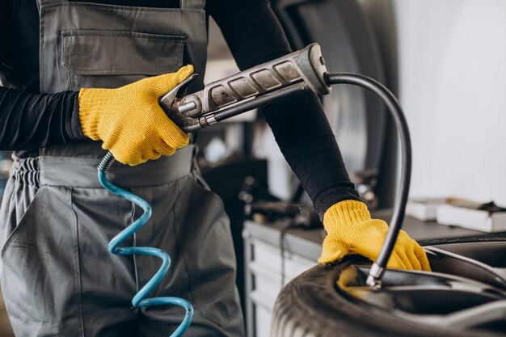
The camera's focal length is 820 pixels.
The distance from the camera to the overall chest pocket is 132 cm.
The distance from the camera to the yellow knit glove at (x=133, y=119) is 120 cm.
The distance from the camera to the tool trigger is 120 cm.
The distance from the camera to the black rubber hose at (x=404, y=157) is 99 cm.
